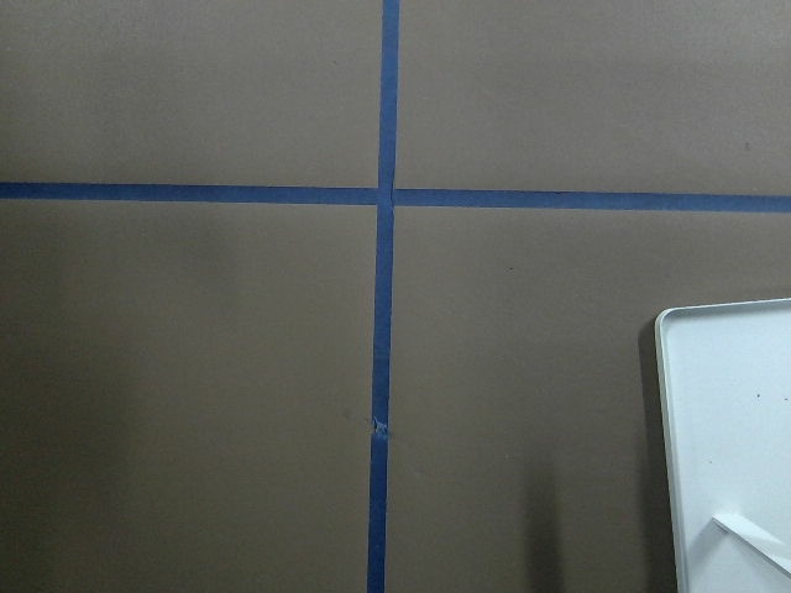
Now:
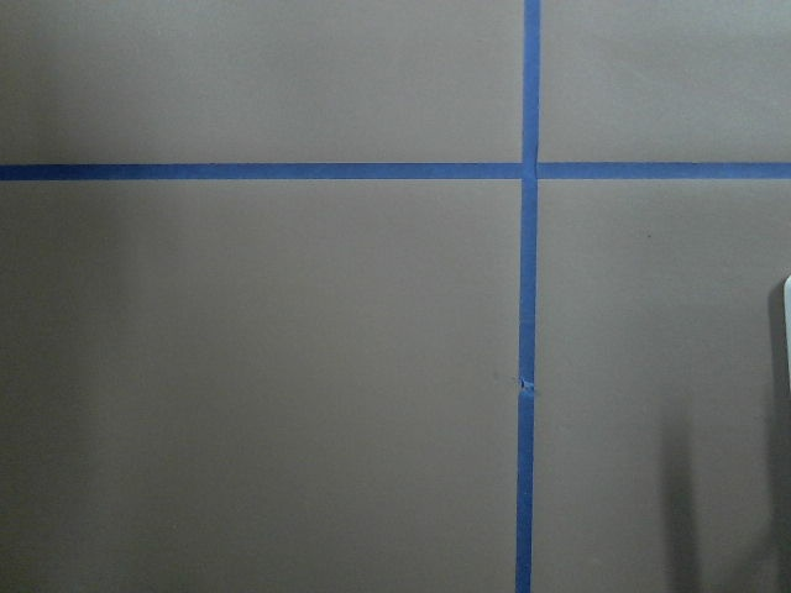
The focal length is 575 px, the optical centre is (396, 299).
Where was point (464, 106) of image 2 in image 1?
[318, 129]
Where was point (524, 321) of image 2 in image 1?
[378, 356]
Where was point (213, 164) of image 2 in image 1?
[57, 184]
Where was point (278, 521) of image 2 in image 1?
[110, 570]
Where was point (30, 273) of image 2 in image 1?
out of view
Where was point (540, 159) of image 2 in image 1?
[397, 185]
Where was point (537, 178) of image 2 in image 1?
[393, 204]
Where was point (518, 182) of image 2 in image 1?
[373, 208]
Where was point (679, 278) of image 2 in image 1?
[542, 313]
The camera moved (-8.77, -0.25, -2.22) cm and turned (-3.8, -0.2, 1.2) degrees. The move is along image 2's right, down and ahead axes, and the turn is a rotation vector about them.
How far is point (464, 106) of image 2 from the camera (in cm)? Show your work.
In image 1: (318, 129)
Lens distortion: small
Corrected for the turn = (318, 129) rotated by (3.8, 0.2, -1.2) degrees = (314, 88)
Parallax in x = 314 - 464 = -150 px
Pixels from centre = 314 - 396 = -82 px
Depth = (focal length * move right - pixels from centre * move ahead) / parallax = (575 * (-8.77) - (-82) * (-2.22)) / (-150) = (-5042.75 - 182.04) / (-150) = -5224.79 / (-150) = 34.8 cm
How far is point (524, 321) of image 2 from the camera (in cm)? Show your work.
In image 1: (378, 356)
Lens distortion: small
Corrected for the turn = (378, 356) rotated by (3.8, 0.2, -1.2) degrees = (381, 318)
Parallax in x = 381 - 524 = -143 px
Pixels from centre = 381 - 396 = -15 px
Depth = (focal length * move right - pixels from centre * move ahead) / parallax = (575 * (-8.77) - (-15) * (-2.22)) / (-143) = (-5042.75 - 33.3) / (-143) = -5076.05 / (-143) = 35.5 cm
